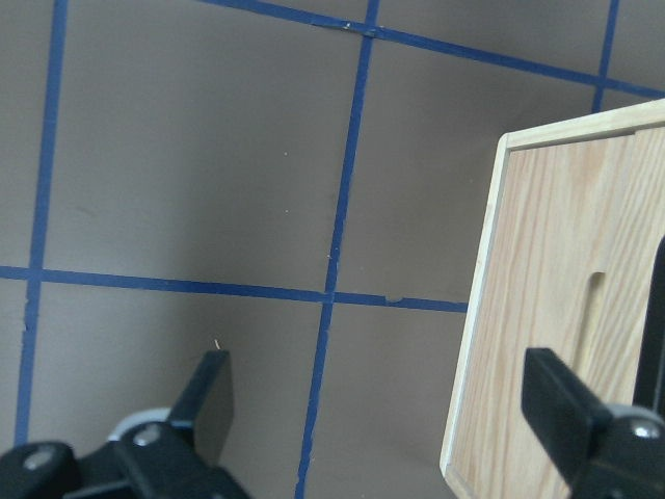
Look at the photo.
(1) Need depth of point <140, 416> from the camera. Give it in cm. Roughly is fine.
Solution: 41cm
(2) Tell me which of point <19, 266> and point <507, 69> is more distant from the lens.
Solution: Point <507, 69>
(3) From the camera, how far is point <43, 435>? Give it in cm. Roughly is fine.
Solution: 40cm
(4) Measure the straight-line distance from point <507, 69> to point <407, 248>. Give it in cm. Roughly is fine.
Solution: 19cm
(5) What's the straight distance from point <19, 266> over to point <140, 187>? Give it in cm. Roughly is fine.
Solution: 11cm
